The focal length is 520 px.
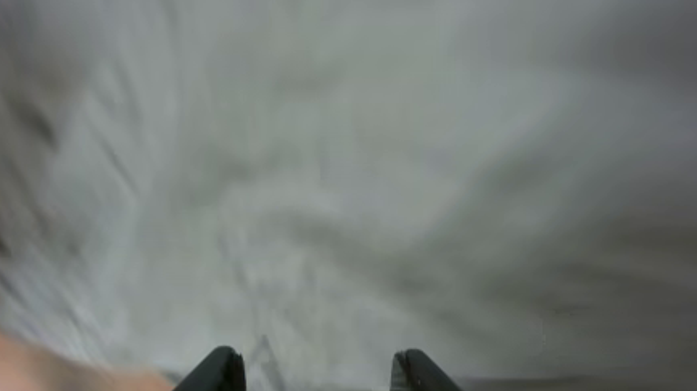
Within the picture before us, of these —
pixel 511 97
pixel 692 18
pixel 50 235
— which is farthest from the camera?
pixel 50 235

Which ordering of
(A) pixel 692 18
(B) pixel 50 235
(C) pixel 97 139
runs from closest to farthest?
(A) pixel 692 18
(C) pixel 97 139
(B) pixel 50 235

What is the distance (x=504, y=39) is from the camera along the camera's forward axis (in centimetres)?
15.5

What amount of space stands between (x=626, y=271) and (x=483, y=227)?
44 millimetres

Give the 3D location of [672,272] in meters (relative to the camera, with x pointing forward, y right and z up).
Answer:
(0.154, 0.092, -0.022)

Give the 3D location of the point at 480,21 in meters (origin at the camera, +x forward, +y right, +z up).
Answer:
(0.157, 0.039, 0.052)

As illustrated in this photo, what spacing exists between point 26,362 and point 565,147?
0.514m

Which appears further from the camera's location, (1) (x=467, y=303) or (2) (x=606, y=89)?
(1) (x=467, y=303)

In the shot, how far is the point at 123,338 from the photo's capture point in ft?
1.146

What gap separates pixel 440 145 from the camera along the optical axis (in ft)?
0.583

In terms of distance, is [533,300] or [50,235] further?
[50,235]

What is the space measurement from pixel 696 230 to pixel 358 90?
0.360 feet

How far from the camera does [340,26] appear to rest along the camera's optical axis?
18.1 cm

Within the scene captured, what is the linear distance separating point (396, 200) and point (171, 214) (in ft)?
0.445

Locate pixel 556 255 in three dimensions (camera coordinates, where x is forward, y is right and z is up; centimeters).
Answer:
(17.0, 6.6, -1.9)

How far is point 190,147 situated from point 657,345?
19.9cm

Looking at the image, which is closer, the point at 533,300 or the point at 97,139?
the point at 533,300

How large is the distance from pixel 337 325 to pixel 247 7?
0.140 m

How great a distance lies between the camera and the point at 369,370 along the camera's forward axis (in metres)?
0.233

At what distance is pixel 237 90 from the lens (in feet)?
0.709

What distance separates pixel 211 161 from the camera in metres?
0.240

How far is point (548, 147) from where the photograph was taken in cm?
16.0

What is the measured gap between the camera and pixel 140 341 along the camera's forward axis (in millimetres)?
337
